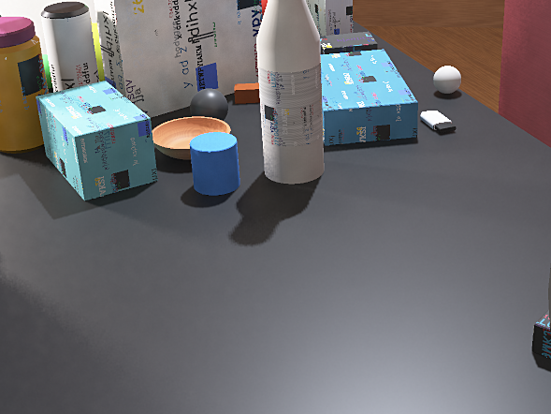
Tell me the distance from the camera to the bottle @ 289,71. [cm] Answer in a sentence.
Answer: The bottle @ 289,71 is at a depth of 90.5 centimetres.
Tell me the distance from the camera to the plug @ 437,121. [cm] Answer in a sentence.
Answer: The plug @ 437,121 is at a depth of 105.4 centimetres.
Tell me the distance from the camera to the cylinder @ 214,163. [cm] Answer in a sentence.
Answer: The cylinder @ 214,163 is at a depth of 92.9 centimetres.
Tell me the distance from the camera to point 346,63. [cm] Answer in a sentence.
Answer: Point 346,63 is at a depth of 113.8 centimetres.
Tell me the distance from the camera to point 245,80. [cm] Answer in a sentence.
Answer: Point 245,80 is at a depth of 118.7 centimetres.
